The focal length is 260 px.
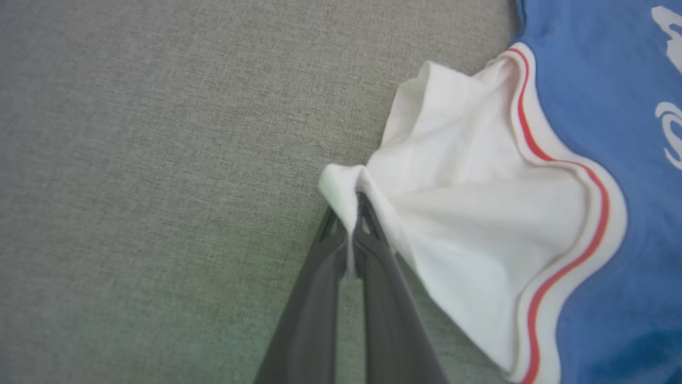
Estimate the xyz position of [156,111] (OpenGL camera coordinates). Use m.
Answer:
(-0.079, 0.030, -0.110)

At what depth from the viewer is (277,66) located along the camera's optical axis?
121mm

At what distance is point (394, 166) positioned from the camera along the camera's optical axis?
0.106 m

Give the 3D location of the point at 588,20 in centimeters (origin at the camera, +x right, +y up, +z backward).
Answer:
(14.7, 9.5, -14.4)

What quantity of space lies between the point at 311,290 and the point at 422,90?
92mm

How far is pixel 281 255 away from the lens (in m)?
0.101

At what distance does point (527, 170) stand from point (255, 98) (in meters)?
0.126

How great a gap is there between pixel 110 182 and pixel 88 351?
0.205 ft

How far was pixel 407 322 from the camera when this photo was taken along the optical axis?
0.184 ft

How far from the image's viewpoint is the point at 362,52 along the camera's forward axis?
0.422ft

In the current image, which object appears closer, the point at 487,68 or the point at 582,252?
the point at 582,252

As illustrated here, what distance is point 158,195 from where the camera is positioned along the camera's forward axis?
10.1 cm

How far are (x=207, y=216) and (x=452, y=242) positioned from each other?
97 millimetres

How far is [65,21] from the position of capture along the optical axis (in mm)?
123

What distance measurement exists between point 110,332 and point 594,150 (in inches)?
8.53

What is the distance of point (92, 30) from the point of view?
12.1 cm

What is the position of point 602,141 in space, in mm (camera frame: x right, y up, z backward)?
(129, 20, -122)

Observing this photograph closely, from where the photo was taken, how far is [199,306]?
0.095 meters

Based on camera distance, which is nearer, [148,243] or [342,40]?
[148,243]

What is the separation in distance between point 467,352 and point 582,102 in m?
0.134

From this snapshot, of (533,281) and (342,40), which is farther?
(342,40)
